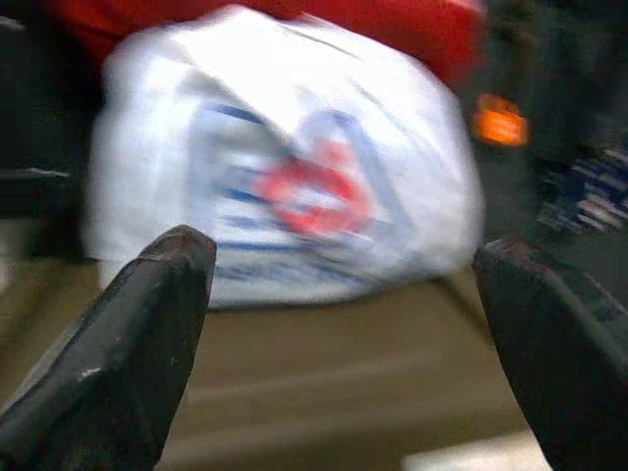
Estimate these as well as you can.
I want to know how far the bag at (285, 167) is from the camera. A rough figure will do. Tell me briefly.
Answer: Looking through the camera, the bag at (285, 167) is about 28 cm away.
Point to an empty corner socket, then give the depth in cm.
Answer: I can't tell, because I don't see any empty corner socket.
